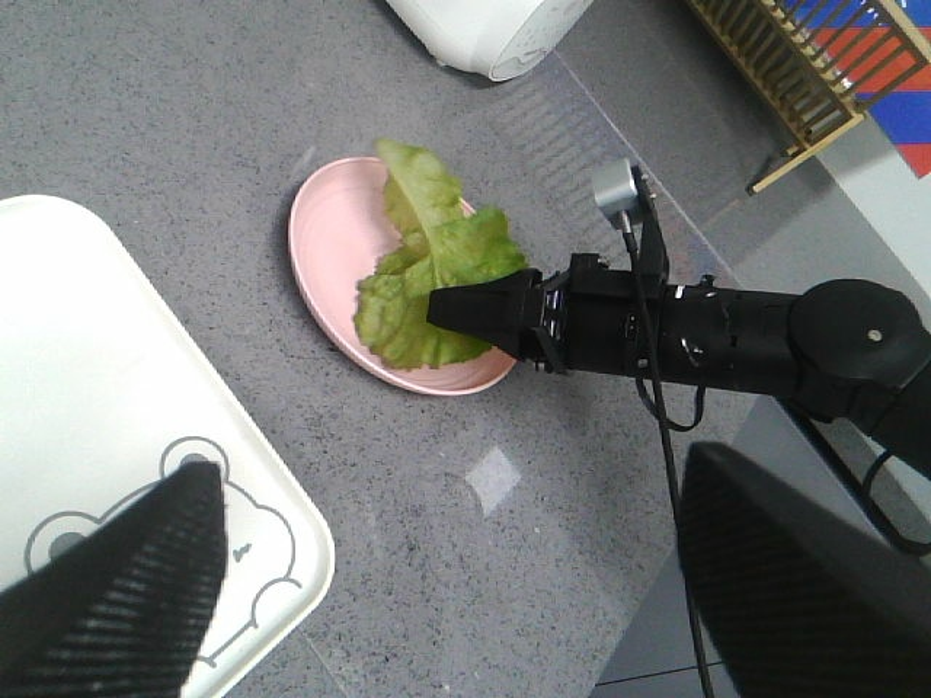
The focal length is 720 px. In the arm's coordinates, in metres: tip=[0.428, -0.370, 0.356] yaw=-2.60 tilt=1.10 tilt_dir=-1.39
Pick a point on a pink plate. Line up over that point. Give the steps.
Pink plate: pixel (341, 231)
Where the gripper would land: (60, 693)
Gap right in the image ≈ 0.098 m
Gap up in the image ≈ 0.303 m
Image right, in the arm's axes = (cos(yaw), sin(yaw)) = (cos(-2.60), sin(-2.60)) = (-0.857, -0.516)
Image up, in the arm's axes = (-sin(yaw), cos(yaw)) = (0.516, -0.857)
Move = gap right × image right + gap up × image up = 0.098 × (-0.857, -0.516) + 0.303 × (0.516, -0.857) = (0.072, -0.310) m
Target = tip + move = (0.428, -0.370) + (0.072, -0.310) = (0.500, -0.680) m
Length of the move = √(0.072² + (-0.310)²) = 0.318 m
Lined up already (within 0.02 m)? 0.318 ≥ 0.02, so no
